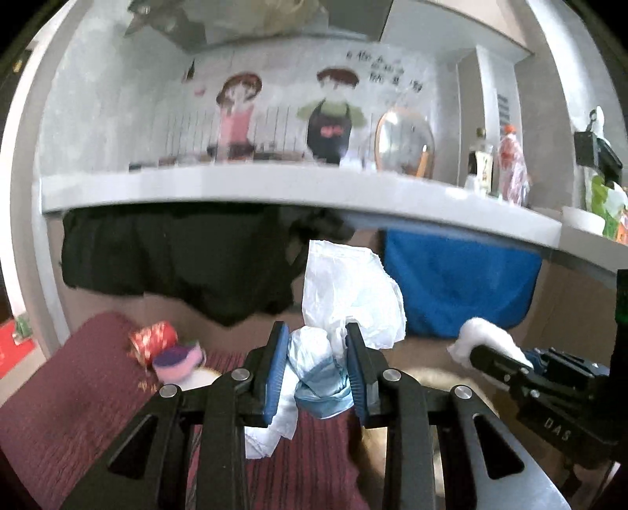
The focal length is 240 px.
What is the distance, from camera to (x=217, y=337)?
41.0cm

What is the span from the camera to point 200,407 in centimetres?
6.4

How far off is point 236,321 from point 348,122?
31.61 inches

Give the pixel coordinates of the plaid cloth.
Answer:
[78,412]

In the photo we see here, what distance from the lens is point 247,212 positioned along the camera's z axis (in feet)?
1.074

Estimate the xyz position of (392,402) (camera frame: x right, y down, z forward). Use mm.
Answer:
(26, 45, 67)

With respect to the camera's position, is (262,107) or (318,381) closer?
(318,381)

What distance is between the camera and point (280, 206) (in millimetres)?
302

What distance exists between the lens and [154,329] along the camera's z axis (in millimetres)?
337

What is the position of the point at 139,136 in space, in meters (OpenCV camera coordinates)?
(-0.783, -0.575, 0.751)

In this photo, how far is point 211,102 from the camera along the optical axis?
30.60 inches

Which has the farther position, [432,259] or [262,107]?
[262,107]

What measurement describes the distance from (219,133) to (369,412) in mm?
1033

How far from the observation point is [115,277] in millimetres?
366

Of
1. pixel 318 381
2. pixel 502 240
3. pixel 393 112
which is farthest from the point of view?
pixel 393 112

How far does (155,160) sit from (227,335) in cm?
95.0

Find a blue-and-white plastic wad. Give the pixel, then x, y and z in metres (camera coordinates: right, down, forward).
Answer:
(337,325), at (0.012, 0.031, 0.122)

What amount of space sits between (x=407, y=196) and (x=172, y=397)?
322 mm

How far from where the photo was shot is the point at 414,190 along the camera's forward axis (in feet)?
0.964
